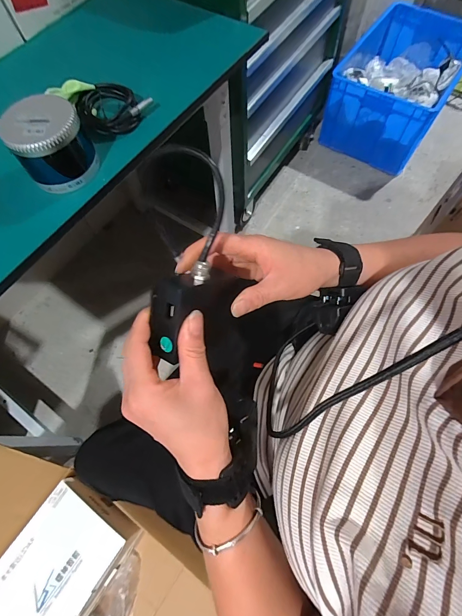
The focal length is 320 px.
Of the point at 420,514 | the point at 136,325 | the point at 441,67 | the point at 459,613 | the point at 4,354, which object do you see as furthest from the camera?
the point at 441,67

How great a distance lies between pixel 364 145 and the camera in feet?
4.607

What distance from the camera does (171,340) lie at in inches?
10.08

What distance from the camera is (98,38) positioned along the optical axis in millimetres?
653

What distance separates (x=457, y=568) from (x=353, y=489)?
0.188ft

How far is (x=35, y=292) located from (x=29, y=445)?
0.684m

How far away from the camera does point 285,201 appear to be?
138.7 cm

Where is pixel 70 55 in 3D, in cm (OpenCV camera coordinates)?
(-33.4, -52.3, 66.5)

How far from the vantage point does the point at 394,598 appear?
5.93 inches

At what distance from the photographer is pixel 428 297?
0.799ft

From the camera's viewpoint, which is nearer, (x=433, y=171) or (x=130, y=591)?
(x=130, y=591)

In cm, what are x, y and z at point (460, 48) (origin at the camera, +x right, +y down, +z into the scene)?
(99.7, -112.7, 139.3)

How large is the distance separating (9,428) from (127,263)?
2.362 ft

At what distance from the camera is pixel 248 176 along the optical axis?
1.480 meters

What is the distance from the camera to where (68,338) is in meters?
1.149

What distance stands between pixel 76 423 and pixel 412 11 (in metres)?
2.129

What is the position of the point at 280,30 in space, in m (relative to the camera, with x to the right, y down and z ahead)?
(0.132, -0.744, 0.861)

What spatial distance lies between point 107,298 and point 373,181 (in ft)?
4.069

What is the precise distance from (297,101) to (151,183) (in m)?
0.655

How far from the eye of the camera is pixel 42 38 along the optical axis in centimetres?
63.7

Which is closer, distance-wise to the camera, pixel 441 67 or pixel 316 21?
pixel 316 21

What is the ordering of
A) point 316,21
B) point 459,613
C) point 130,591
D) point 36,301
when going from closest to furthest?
point 459,613
point 130,591
point 316,21
point 36,301

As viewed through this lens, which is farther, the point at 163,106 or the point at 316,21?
the point at 316,21
